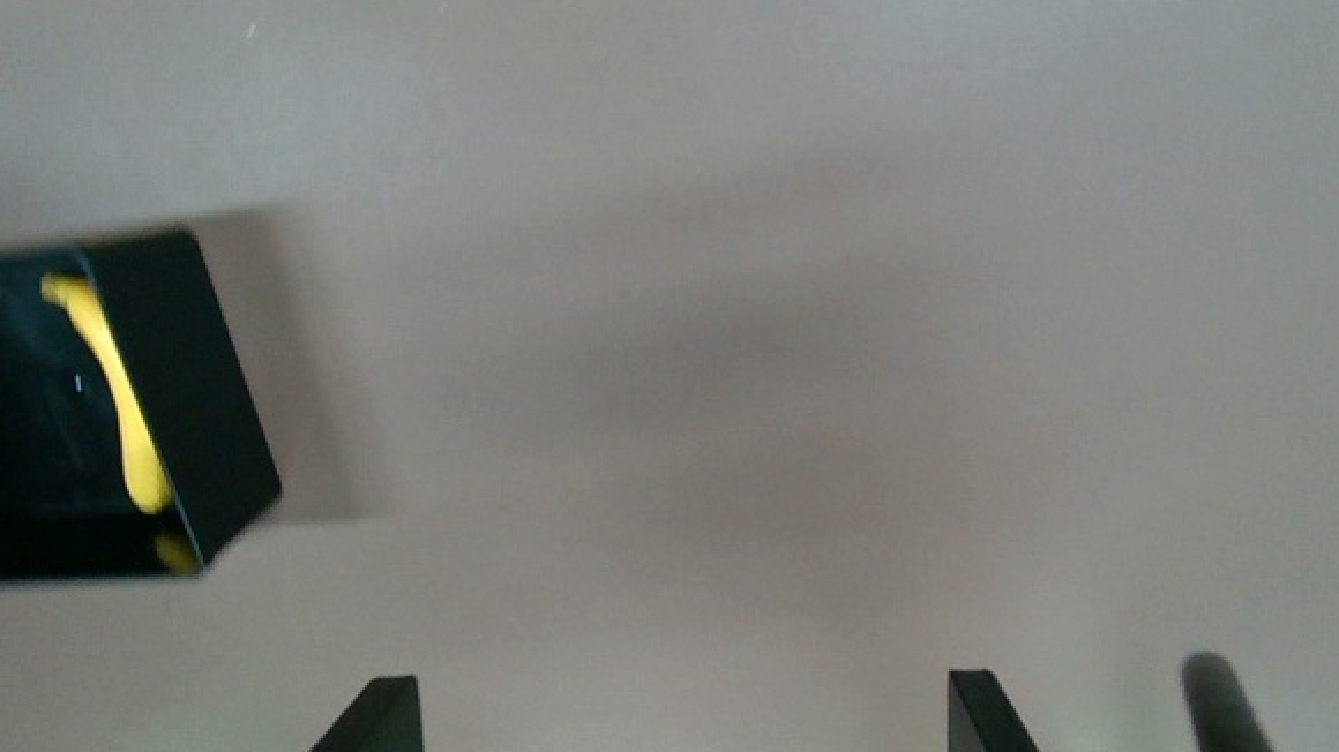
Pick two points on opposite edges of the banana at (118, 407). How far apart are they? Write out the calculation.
True size ≈ 18.6 cm
Endpoints: (61, 276), (163, 510)
Apparent size = √((163 − 61)² + (510 − 276)²) = 255 px
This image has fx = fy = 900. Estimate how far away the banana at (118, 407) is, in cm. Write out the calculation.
Distance from the camera = focal length × true size ÷ apparent size = 900 × 18.6 ÷ 255 = 65.6 cm
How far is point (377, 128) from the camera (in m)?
0.590
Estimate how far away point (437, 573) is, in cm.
70.9
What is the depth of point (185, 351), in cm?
61.1
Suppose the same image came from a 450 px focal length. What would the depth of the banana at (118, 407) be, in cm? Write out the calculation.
Distance from the camera = focal length × true size ÷ apparent size = 450 × 18.6 ÷ 255 = 32.8 cm
